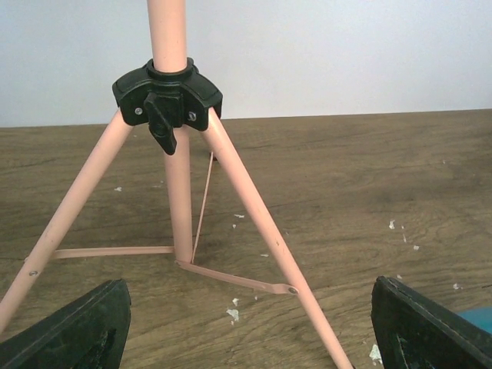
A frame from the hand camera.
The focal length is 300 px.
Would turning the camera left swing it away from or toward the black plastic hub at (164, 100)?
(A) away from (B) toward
(B)

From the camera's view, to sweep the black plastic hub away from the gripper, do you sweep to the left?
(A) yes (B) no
(A)

